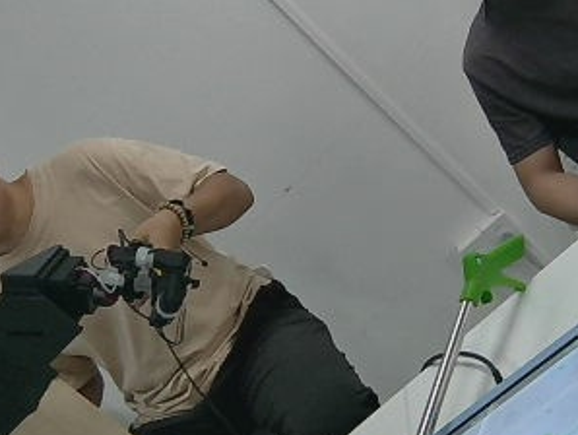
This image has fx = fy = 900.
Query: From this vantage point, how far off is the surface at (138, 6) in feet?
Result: 7.8
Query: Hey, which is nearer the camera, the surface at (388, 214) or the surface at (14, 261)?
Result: surface at (14, 261)
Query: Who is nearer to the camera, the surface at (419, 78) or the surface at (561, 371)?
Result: surface at (561, 371)
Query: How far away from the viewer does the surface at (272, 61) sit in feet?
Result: 7.9
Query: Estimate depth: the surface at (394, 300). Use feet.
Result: 8.7
